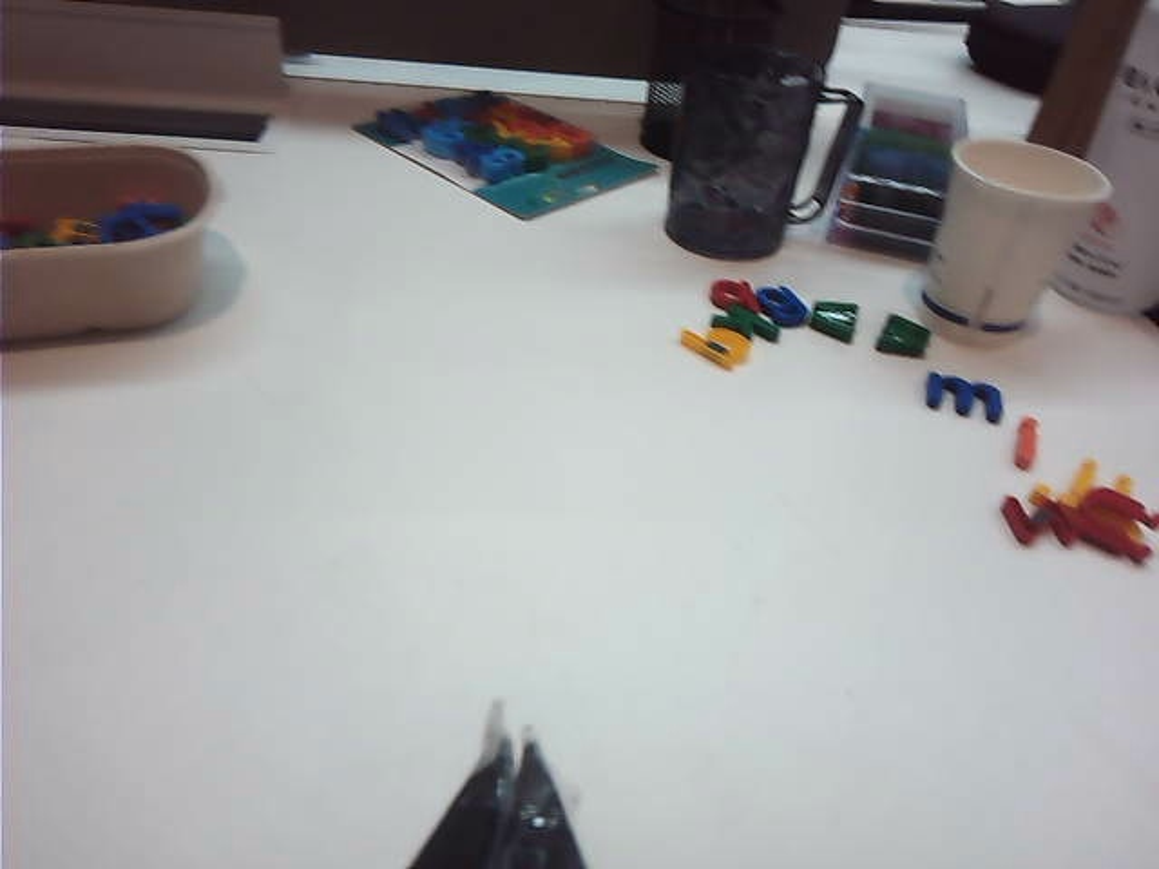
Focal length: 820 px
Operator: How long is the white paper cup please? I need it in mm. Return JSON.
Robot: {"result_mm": 96}
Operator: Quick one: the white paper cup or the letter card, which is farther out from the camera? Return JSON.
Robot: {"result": "letter card"}
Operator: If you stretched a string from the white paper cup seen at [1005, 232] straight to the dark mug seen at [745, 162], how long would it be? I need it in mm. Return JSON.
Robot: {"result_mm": 134}
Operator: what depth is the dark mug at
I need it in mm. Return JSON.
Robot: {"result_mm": 439}
